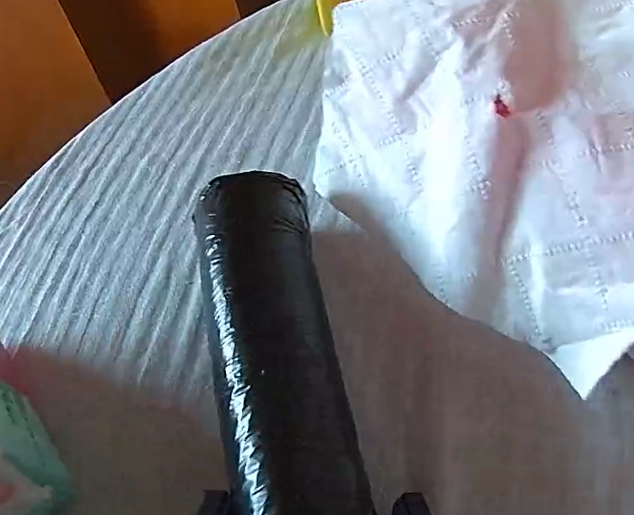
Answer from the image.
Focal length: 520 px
Camera-wise, the spot at pixel column 59, row 221 or the spot at pixel column 461, row 253, which is closer? The spot at pixel column 461, row 253.
Give a pixel on a black roll, and its distance along the optical axis in metres. It may not be in the frame, in which case answer unknown. column 294, row 445, 0.102 m
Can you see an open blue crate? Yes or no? No.
